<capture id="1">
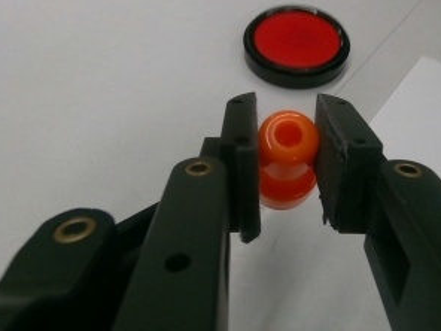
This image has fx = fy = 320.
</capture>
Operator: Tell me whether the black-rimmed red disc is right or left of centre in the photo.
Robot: right
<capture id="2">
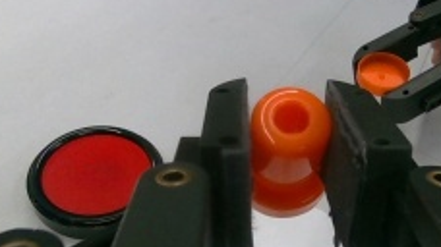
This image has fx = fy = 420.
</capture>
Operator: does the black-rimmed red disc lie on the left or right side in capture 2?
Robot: left
